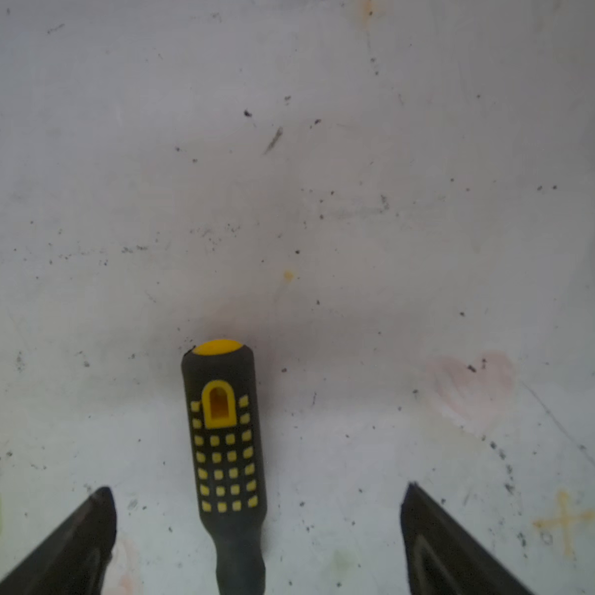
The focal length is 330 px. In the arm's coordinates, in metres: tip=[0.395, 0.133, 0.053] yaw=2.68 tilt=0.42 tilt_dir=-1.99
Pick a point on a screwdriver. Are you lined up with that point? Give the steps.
Screwdriver: at (219, 362)
Where the gripper would land: (263, 456)
Gap right in the image: about -0.015 m
Gap up in the image: about 0.032 m
Image right, in the arm's axes = (cos(yaw), sin(yaw)) = (cos(2.68), sin(2.68)) = (-0.895, 0.445)
Image up, in the arm's axes = (-sin(yaw), cos(yaw)) = (-0.445, -0.895)
Move = gap right * image right + gap up * image up = -0.015 * (-0.895, 0.445) + 0.032 * (-0.445, -0.895) = (-0.001, -0.035) m
Target = tip + move = (0.395, 0.133) + (-0.001, -0.035) = (0.394, 0.098) m
Distance to move = sqrt((-0.001)^2 + (-0.035)^2) = 0.035 m
Lined up (within 0.02 m)? 0.035 >= 0.02, so no
